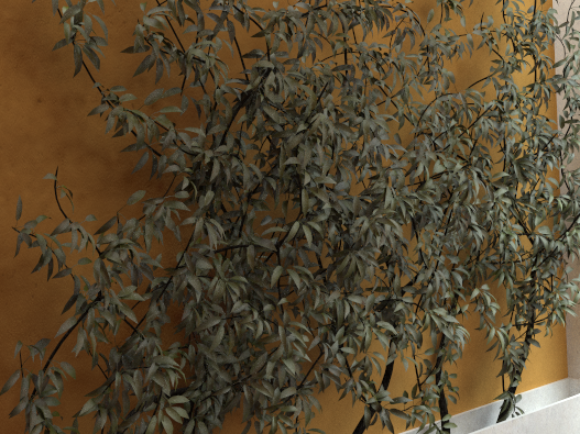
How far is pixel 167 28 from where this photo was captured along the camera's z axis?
3.01m

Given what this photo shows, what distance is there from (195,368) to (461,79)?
1.86 meters

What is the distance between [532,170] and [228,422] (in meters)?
1.66

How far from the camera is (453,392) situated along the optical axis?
4251 millimetres

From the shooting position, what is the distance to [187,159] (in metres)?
3.38

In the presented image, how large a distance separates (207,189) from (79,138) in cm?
42

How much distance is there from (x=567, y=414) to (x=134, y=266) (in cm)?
234

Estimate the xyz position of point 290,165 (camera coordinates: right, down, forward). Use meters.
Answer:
(0.00, -0.18, 3.33)

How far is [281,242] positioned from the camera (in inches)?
121

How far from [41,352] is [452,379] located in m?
2.15

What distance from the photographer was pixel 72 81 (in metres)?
3.11

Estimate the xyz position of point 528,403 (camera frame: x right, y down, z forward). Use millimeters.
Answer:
(1124, 883, 4554)

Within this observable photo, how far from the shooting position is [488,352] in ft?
14.4

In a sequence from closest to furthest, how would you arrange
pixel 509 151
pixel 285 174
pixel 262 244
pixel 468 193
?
pixel 262 244, pixel 285 174, pixel 468 193, pixel 509 151

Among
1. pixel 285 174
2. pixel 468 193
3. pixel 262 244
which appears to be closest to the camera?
pixel 262 244

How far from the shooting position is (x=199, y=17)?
310 centimetres

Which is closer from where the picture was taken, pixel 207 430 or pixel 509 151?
pixel 207 430

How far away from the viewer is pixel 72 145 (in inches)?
123

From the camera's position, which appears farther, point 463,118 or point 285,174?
point 463,118

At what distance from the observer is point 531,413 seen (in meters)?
4.19

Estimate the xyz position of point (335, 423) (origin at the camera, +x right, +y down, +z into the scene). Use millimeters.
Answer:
(177, 799, 3817)

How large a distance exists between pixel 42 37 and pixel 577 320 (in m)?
2.93
